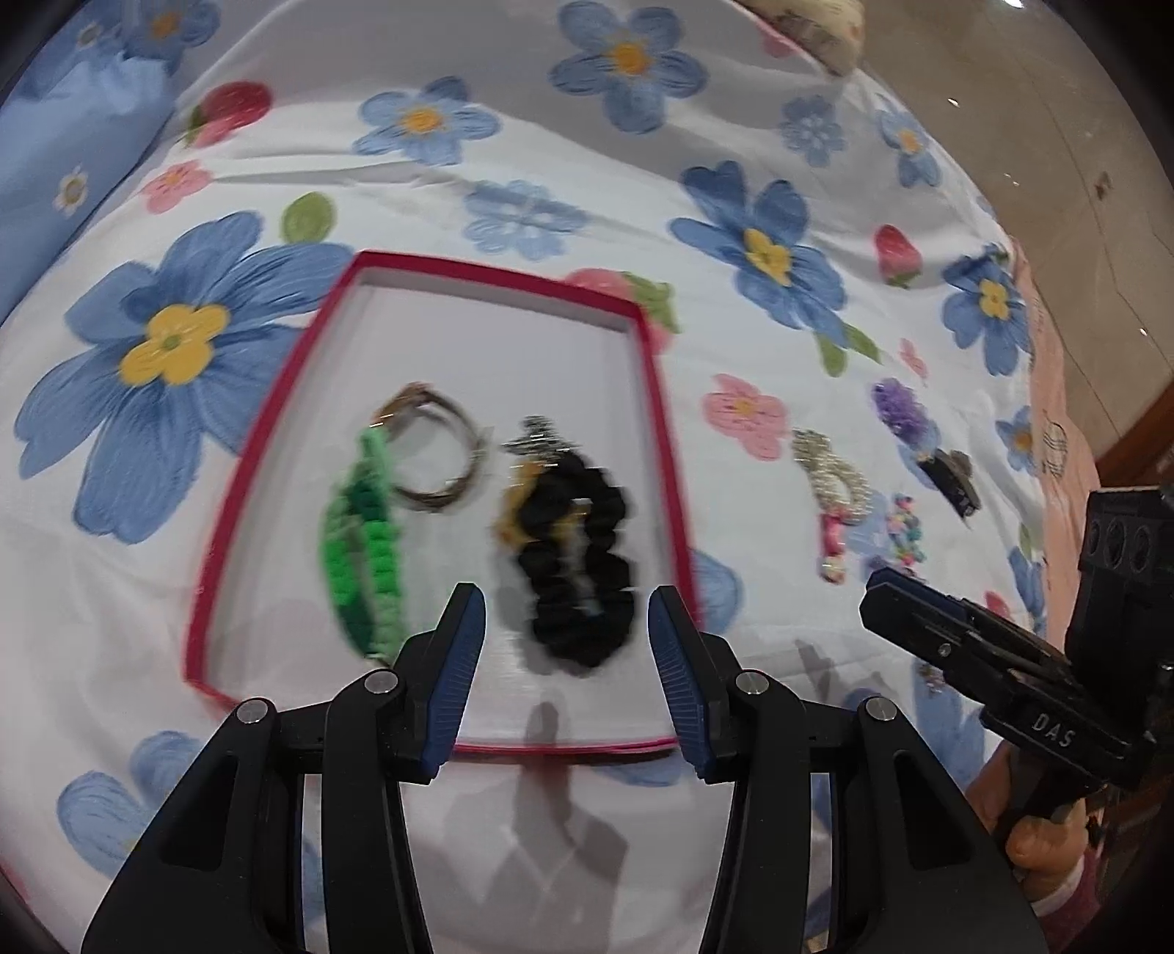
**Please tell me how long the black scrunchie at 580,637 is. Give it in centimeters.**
Best guess, 9.1 cm.

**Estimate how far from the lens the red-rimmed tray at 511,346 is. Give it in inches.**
11.3 in from the camera.

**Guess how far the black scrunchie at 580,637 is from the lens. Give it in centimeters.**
17.7 cm or so.

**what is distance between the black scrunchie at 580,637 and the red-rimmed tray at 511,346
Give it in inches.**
I get 7.6 in.

